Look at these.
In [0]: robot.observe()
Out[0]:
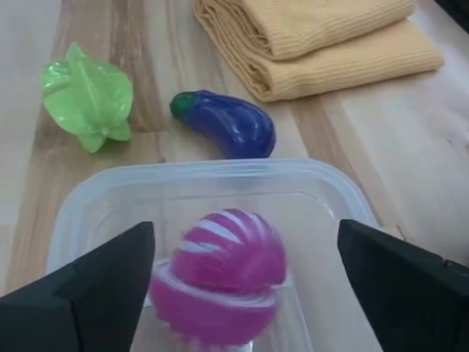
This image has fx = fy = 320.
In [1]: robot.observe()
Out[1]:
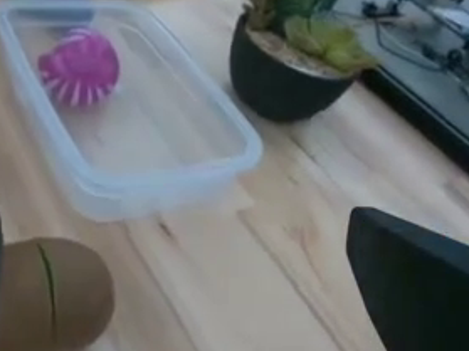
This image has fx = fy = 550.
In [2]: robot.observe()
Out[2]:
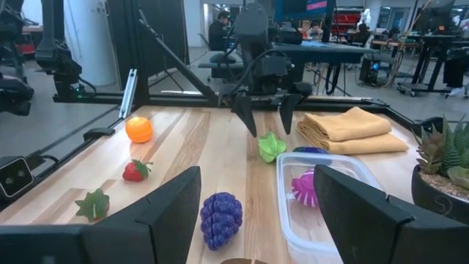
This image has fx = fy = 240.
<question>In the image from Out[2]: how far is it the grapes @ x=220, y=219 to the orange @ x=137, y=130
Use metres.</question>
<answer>distance from the grapes @ x=220, y=219 to the orange @ x=137, y=130 is roughly 0.308m</answer>
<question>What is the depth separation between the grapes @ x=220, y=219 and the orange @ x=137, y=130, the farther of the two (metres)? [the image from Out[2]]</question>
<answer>The orange @ x=137, y=130 is farther from the camera than the grapes @ x=220, y=219 by 0.227m.</answer>
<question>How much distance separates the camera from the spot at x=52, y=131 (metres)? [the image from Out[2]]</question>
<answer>From the lens, the spot at x=52, y=131 is about 2.616m away.</answer>
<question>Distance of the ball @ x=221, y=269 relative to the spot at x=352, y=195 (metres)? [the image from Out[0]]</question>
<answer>distance from the spot at x=352, y=195 to the ball @ x=221, y=269 is roughly 0.064m</answer>
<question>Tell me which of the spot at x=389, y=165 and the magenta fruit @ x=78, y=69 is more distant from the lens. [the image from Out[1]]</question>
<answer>Between the spot at x=389, y=165 and the magenta fruit @ x=78, y=69, the greater distance from the camera belongs to the spot at x=389, y=165.</answer>
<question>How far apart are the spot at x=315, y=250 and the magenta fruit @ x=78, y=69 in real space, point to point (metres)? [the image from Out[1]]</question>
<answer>The vector from the spot at x=315, y=250 to the magenta fruit @ x=78, y=69 has a length of 0.189m.</answer>
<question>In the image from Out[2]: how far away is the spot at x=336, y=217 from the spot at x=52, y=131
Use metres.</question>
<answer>A straight line from the spot at x=52, y=131 to the spot at x=336, y=217 would be 3.264m long.</answer>
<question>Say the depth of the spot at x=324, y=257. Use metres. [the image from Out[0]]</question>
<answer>From where the picture was taken, the spot at x=324, y=257 is about 0.177m away.</answer>
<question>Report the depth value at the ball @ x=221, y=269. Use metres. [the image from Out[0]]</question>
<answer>The ball @ x=221, y=269 has a depth from the camera of 0.119m.</answer>
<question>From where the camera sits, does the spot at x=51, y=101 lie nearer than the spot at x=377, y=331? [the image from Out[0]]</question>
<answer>nope</answer>
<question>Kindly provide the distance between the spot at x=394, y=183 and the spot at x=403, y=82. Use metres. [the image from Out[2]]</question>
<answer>A string stretched from the spot at x=394, y=183 to the spot at x=403, y=82 would measure 4.564m.</answer>
